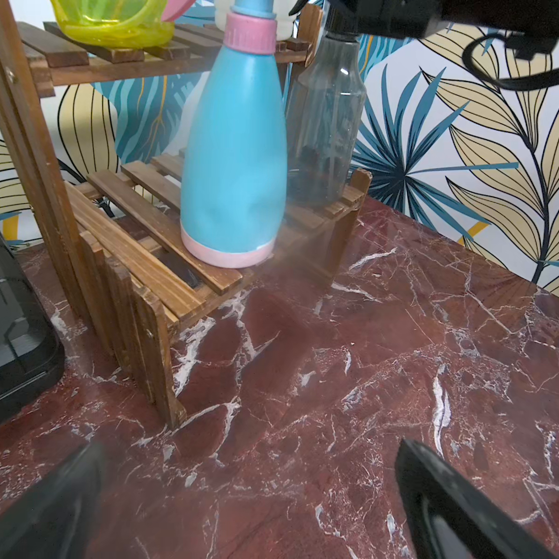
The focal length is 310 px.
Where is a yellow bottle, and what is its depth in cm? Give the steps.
Location: (118, 24)
Endpoints: (58, 24), (173, 24)
Apparent span = 173 - 58 = 115 px
True span ~ 7.5 cm
Distance = focal length * true span / apparent span = 310 * 7.5 / 115 = 20.2 cm
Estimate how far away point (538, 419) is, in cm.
36.5
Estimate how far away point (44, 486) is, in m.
0.073
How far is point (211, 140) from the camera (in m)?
0.207
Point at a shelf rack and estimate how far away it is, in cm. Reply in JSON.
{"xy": [136, 284], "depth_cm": 23.0}
